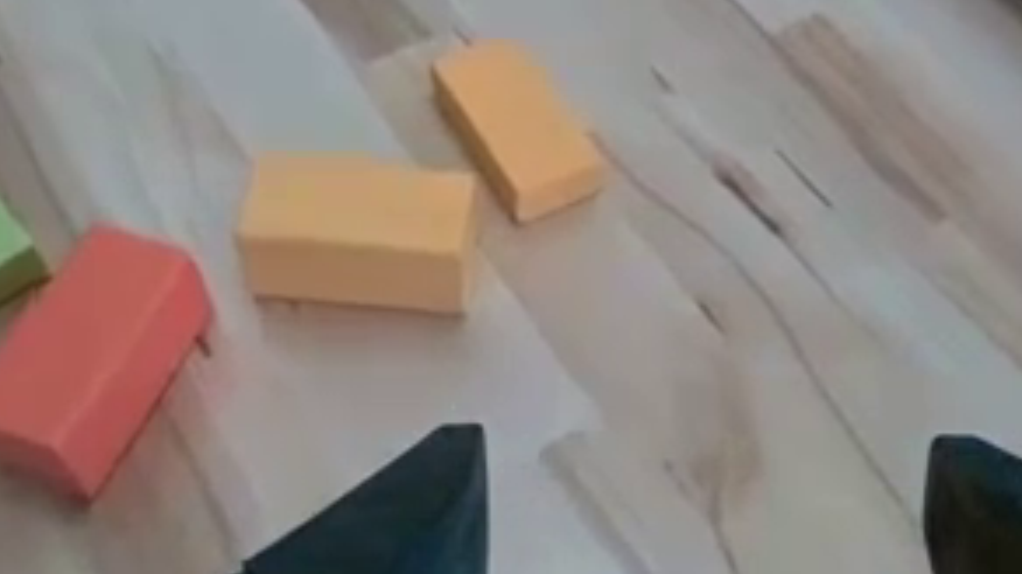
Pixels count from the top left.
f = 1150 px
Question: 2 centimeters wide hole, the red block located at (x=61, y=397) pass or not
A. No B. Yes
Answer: A

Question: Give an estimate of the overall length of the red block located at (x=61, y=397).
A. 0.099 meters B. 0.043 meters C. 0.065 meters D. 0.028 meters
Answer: C

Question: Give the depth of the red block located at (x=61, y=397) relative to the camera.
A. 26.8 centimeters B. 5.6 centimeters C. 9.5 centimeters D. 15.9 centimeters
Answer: A

